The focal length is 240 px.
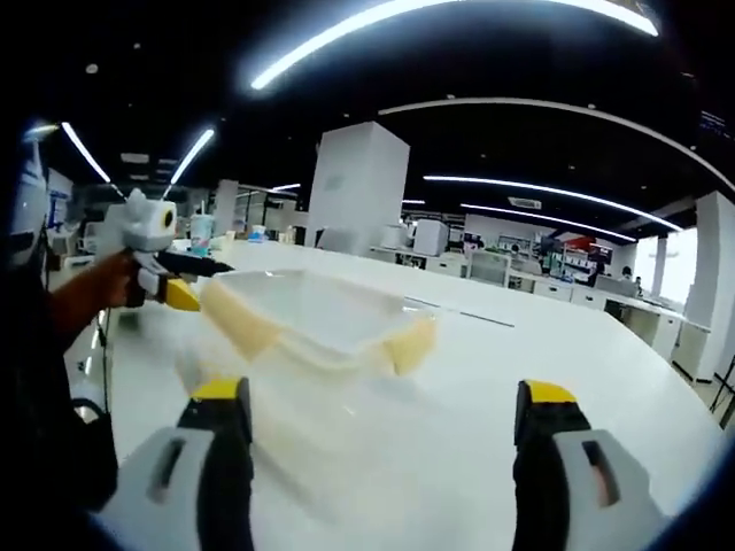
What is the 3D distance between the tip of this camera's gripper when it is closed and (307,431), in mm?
81

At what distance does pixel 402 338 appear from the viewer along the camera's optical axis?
13.7 cm

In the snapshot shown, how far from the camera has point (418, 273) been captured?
3.446ft

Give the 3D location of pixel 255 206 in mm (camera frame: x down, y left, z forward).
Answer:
(-1845, 3142, 5334)

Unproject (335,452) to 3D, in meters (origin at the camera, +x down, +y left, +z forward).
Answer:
(0.111, 0.028, 0.124)

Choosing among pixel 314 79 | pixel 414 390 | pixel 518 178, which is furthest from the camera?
pixel 518 178

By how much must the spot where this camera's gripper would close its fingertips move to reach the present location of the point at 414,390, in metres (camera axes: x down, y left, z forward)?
(0.050, -0.020, 0.081)

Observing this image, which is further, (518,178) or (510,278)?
(518,178)

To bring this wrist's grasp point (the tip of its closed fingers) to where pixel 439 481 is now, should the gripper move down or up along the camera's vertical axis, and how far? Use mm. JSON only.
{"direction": "down", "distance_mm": 68}

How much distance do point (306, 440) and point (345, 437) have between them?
2.7cm

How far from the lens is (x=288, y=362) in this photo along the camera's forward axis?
112 mm

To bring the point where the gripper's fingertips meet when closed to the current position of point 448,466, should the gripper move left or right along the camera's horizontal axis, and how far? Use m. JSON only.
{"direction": "right", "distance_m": 0.033}

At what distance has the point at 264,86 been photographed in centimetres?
217.8

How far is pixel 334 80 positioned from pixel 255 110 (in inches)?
60.20

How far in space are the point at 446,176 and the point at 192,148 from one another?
5853 millimetres

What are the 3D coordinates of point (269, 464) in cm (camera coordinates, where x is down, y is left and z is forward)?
(11.1, 6.6, 10.1)

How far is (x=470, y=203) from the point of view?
5286 mm

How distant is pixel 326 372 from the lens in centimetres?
10.7

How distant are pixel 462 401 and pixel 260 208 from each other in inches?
246.37

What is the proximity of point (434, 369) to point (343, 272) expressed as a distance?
602mm

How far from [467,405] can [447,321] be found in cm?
24.7

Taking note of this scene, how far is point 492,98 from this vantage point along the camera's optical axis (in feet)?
6.554

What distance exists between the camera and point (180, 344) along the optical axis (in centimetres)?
19.3

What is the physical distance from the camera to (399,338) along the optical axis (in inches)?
5.28

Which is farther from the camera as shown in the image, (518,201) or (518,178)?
(518,201)

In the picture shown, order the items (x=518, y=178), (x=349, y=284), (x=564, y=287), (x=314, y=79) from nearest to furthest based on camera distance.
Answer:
(x=349, y=284) < (x=564, y=287) < (x=314, y=79) < (x=518, y=178)
